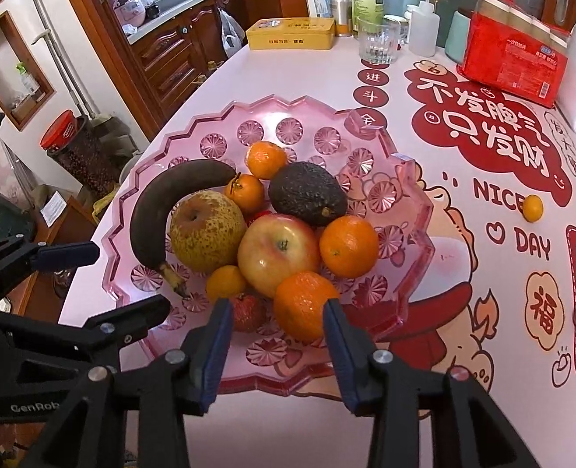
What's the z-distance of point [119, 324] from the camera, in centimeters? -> About 10.4 centimeters
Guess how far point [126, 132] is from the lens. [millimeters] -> About 1127 millimeters
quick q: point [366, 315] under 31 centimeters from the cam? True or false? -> True
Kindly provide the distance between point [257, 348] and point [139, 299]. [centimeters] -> About 10.3 centimeters
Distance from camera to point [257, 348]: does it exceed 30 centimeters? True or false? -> False
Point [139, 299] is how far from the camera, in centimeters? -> About 18.7 centimeters
